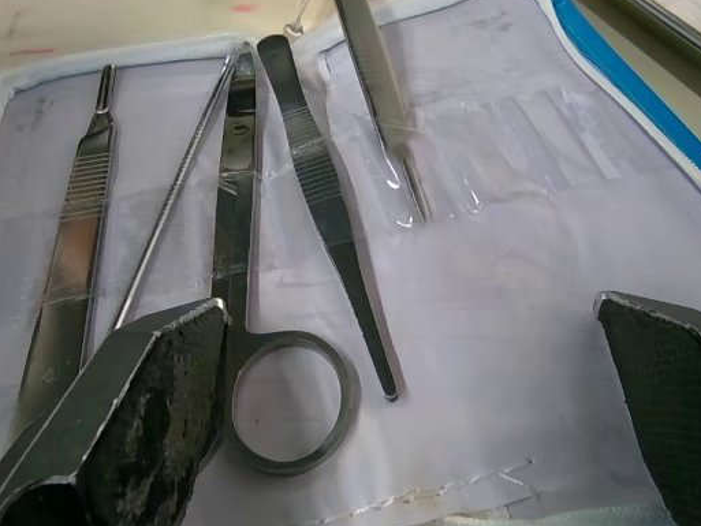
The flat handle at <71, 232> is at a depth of 12.2 centimeters.
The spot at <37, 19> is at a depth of 20.2 centimeters.
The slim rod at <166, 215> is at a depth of 12.0 centimeters.
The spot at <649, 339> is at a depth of 8.3 centimeters.
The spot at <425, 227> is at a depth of 11.1 centimeters.
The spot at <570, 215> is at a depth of 11.1 centimeters.
